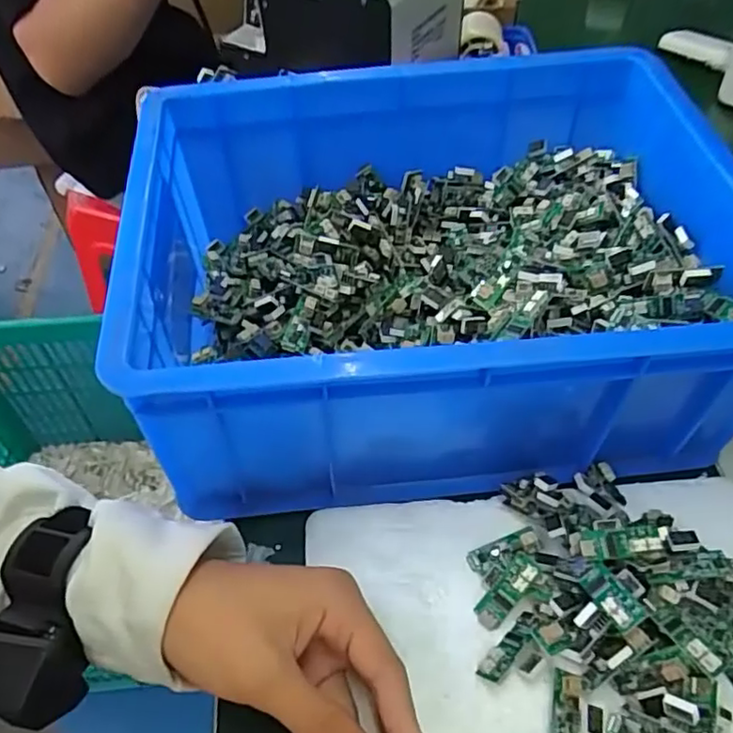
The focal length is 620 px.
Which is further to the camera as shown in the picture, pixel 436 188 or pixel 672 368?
pixel 436 188

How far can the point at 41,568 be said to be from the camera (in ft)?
0.884

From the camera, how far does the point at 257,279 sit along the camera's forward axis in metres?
0.420

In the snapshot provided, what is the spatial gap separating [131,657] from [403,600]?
0.131 meters

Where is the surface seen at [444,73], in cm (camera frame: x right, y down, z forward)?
(5.2, -18.9, 42.4)

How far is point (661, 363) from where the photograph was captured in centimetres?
28.0

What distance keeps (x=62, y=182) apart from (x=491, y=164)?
2.725ft

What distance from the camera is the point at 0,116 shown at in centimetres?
115.6

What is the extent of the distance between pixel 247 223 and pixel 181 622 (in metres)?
0.317

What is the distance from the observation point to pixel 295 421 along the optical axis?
29.6 cm

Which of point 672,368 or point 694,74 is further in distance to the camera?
point 694,74

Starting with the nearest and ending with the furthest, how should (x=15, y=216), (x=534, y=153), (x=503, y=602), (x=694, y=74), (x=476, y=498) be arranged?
(x=503, y=602), (x=476, y=498), (x=534, y=153), (x=694, y=74), (x=15, y=216)

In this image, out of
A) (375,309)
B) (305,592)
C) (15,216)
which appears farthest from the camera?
(15,216)

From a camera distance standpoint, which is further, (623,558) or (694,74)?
(694,74)

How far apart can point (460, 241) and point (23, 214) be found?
5.575ft

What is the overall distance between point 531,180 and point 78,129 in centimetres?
70.6

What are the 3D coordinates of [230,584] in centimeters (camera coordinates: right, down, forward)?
(-5.9, 9.5, 25.9)

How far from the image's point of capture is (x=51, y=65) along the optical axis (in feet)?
2.296

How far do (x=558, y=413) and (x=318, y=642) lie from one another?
163 mm

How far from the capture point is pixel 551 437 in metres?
0.334

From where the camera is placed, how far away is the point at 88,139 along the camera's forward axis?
89.6cm

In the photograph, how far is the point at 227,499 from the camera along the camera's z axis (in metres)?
0.344

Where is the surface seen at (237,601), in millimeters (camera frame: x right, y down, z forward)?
(-55, 100, 252)
